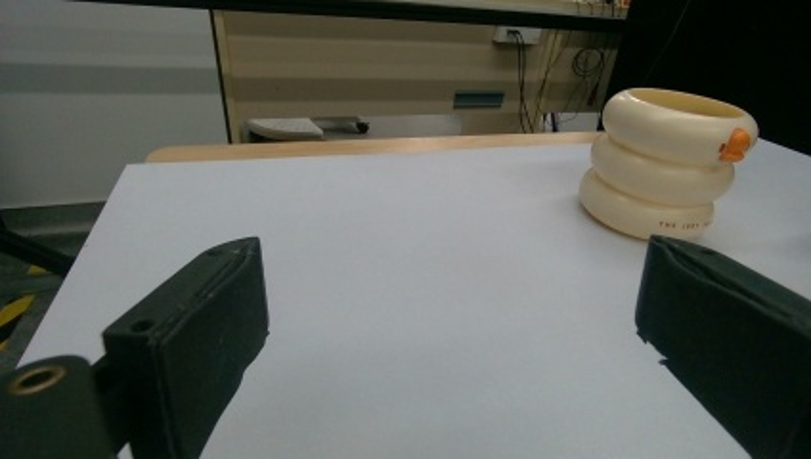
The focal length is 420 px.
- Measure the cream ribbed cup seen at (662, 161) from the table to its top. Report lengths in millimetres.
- Its top is 99 millimeters up.
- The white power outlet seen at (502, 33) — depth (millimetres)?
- About 1448 millimeters.
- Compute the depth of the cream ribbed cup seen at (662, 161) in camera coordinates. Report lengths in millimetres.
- I'd estimate 295 millimeters.
